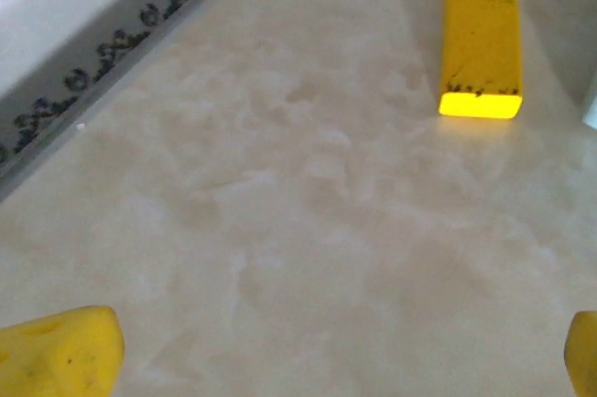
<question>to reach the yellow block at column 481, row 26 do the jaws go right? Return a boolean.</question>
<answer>True</answer>
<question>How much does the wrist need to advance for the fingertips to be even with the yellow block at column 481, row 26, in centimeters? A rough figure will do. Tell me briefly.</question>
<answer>Looks like 12 centimetres.</answer>
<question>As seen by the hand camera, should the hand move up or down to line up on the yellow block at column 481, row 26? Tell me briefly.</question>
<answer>Should be up.</answer>
